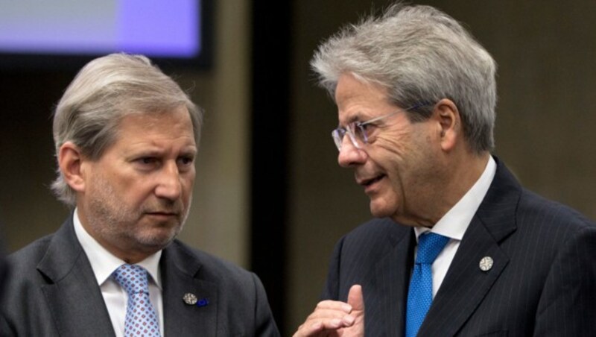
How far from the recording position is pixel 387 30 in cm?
738

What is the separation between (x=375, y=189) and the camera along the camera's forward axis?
732 centimetres

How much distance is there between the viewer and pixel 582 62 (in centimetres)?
1294

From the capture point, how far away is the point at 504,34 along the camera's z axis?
13570 mm

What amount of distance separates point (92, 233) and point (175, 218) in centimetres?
24

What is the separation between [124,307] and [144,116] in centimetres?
53

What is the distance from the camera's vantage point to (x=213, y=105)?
45.3 ft

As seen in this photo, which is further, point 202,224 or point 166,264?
point 202,224

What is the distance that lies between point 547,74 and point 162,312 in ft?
20.7

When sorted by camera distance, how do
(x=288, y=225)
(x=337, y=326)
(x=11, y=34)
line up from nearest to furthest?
(x=337, y=326) < (x=11, y=34) < (x=288, y=225)

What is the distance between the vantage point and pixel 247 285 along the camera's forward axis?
7660 mm

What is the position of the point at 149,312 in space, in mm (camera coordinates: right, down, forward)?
(-406, 394, 7117)

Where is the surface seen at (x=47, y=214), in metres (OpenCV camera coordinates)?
(-1.27, 0.23, 13.15)

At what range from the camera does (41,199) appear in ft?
43.1

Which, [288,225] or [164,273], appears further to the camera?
[288,225]

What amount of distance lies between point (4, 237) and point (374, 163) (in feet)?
10.8

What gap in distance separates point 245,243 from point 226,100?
2.62 ft

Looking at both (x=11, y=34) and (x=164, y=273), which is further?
(x=11, y=34)

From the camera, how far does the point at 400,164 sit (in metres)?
7.26

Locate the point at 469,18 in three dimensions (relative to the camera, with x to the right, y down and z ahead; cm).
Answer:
(91, -80, 1383)

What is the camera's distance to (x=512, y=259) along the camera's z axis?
700cm

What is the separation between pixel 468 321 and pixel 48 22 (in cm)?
554

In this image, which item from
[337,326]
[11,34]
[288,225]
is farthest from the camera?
[288,225]
